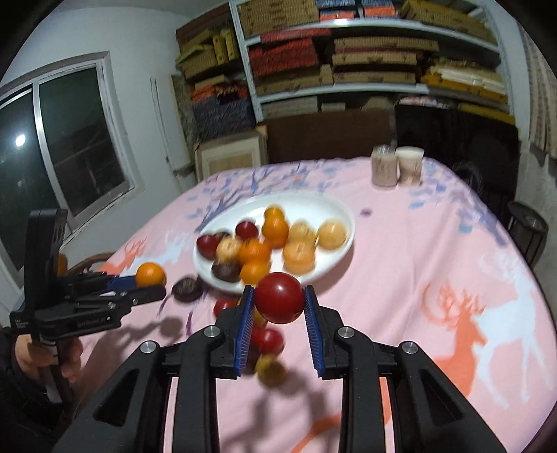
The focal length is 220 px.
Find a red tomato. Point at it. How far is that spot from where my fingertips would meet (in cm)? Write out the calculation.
Where the fingertips would meet: pixel (281, 296), depth ≈ 12.9 cm
Red tomato: pixel (279, 294), depth ≈ 10.4 cm
Ahead = object depth − fingertip depth = 10.4 − 12.9 = -2.5 cm
Right of the fingertips ≈ -0.1 cm
Down from the fingertips ≈ -0.8 cm
Distance = √(ahead² + right² + down²) = √((-2.5)² + (-0.1)² + (-0.8)²) = 2.6 cm
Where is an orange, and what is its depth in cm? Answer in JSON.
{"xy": [149, 274], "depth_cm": 19.1}
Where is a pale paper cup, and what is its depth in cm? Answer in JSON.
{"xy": [409, 156], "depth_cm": 39.8}
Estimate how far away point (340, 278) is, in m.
0.27
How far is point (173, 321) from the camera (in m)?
0.25
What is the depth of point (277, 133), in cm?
134.6
